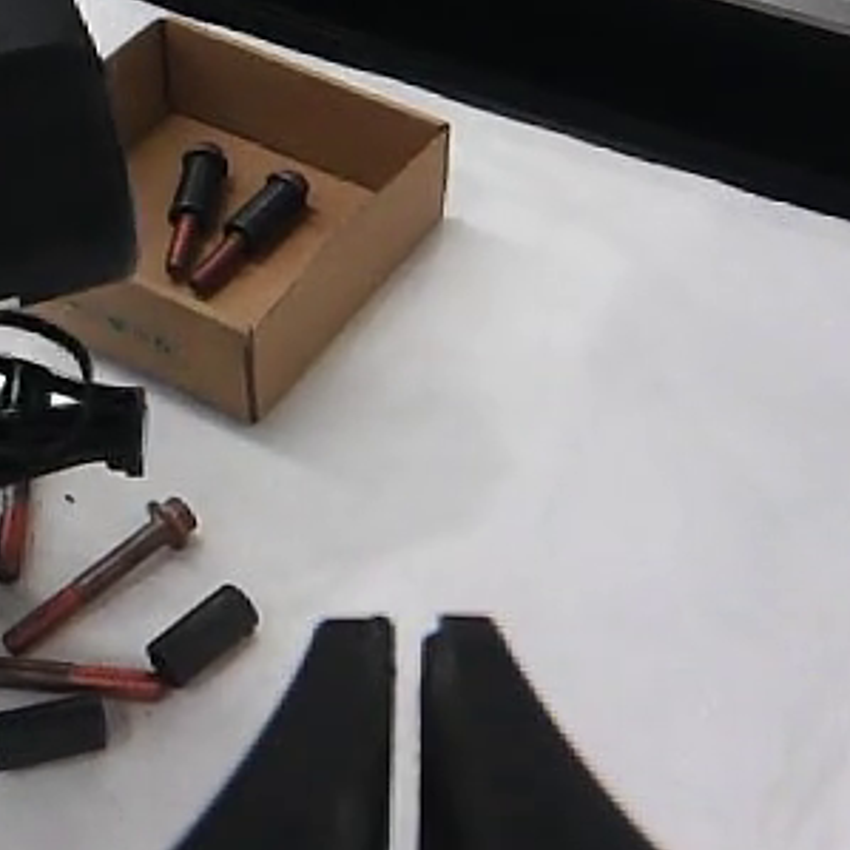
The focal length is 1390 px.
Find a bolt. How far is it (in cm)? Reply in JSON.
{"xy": [166, 527], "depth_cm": 47.5}
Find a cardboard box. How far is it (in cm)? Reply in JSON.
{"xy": [186, 86], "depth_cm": 63.1}
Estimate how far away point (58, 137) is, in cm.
29.9
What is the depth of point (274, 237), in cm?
57.9
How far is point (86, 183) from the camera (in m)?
0.309
